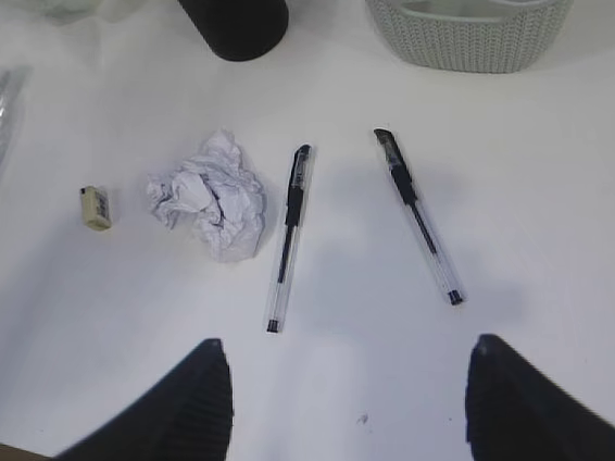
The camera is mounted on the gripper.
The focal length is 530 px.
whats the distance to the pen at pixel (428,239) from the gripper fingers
27.3 centimetres.
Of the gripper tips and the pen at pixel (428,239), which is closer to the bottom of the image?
The gripper tips.
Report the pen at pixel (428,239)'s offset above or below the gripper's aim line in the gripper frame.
Down 8.6 centimetres.
